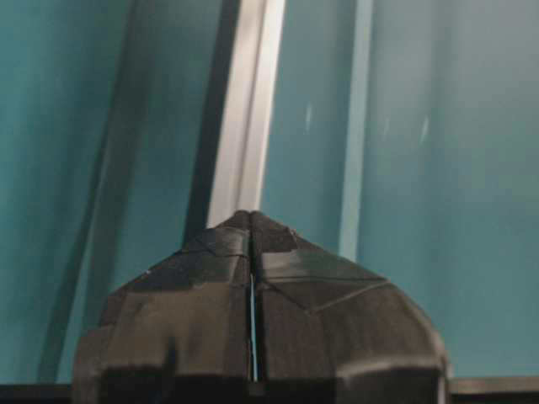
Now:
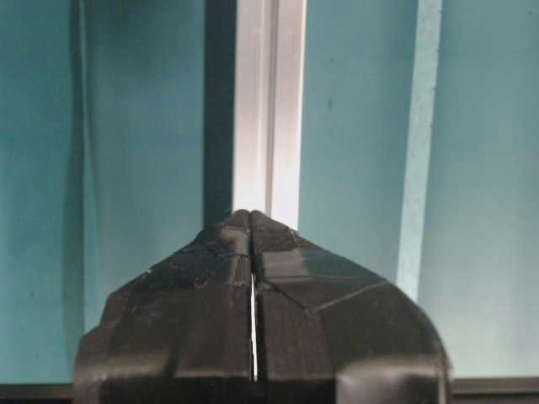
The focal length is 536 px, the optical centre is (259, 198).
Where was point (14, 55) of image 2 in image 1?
[52, 152]
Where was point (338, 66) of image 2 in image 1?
[289, 184]
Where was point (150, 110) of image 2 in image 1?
[146, 202]
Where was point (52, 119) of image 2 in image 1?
[69, 201]
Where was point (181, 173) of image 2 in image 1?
[162, 251]
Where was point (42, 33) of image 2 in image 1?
[77, 140]
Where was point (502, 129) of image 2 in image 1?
[410, 238]
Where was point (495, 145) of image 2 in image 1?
[405, 250]
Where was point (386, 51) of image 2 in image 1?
[324, 176]
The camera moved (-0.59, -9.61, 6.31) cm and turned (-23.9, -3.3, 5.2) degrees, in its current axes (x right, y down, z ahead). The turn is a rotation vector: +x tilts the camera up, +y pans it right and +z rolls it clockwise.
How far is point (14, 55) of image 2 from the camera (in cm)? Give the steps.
In image 1: (52, 152)
Lens distortion: small
With the camera's turn undone = (52, 152) rotated by (23.9, 3.3, -5.2) degrees = (49, -71)
Disparity in y = -71 − 55 = -126 px
Pixels from centre = -71 − 198 = -269 px
Depth = (focal length × move down − pixels from centre × move ahead) ÷ disparity = (536 × (-9.61) − (-269) × 6.31) ÷ (-126) = (-5150.96 − (-1697.39)) ÷ (-126) = -3453.57 ÷ (-126) = 27.4 cm
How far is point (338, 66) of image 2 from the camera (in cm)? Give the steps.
In image 1: (289, 184)
Lens distortion: small
With the camera's turn undone = (289, 184) rotated by (23.9, 3.3, -5.2) degrees = (313, -62)
Disparity in y = -62 − 66 = -128 px
Pixels from centre = -62 − 198 = -260 px
Depth = (focal length × move down − pixels from centre × move ahead) ÷ disparity = (536 × (-9.61) − (-260) × 6.31) ÷ (-128) = (-5150.96 − (-1640.6)) ÷ (-128) = -3510.36 ÷ (-128) = 27.4 cm
